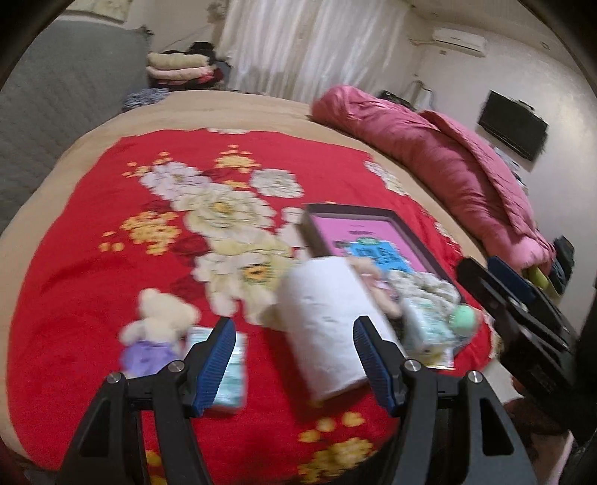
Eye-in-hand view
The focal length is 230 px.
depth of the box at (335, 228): 39cm
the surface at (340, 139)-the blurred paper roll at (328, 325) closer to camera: the blurred paper roll at (328, 325)
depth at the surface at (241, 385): 17cm
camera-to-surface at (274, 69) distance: 198cm
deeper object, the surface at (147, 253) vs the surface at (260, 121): the surface at (260, 121)
